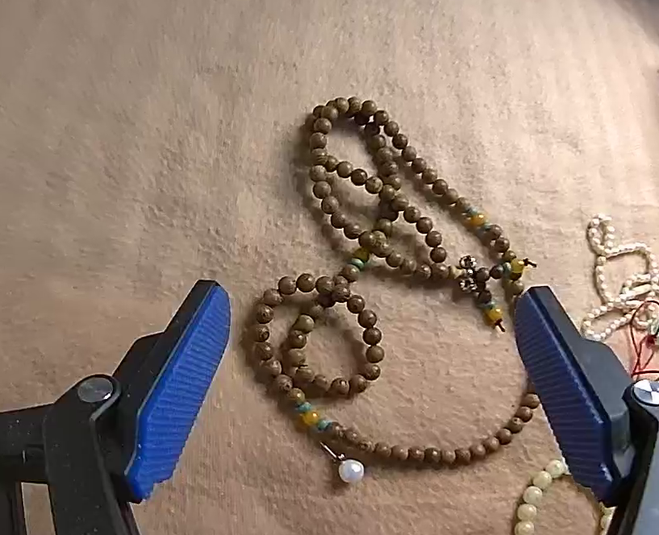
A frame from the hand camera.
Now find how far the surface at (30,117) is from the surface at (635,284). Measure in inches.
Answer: around 11.2 inches
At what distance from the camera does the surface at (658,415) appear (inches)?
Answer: around 2.7 inches
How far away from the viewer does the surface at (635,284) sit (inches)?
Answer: around 8.4 inches
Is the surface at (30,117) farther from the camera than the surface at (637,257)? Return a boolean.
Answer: false
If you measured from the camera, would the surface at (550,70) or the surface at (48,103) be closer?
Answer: the surface at (48,103)
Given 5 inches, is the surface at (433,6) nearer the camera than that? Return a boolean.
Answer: false
